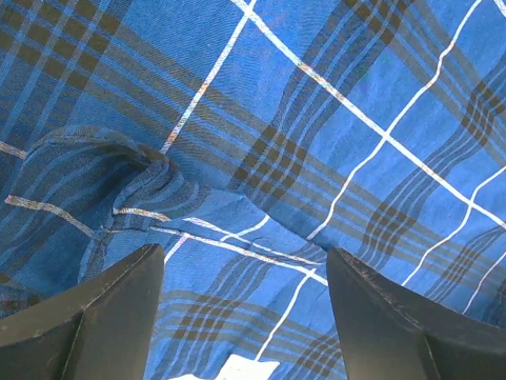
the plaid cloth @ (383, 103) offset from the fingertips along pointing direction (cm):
12.4
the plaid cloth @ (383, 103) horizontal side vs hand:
right
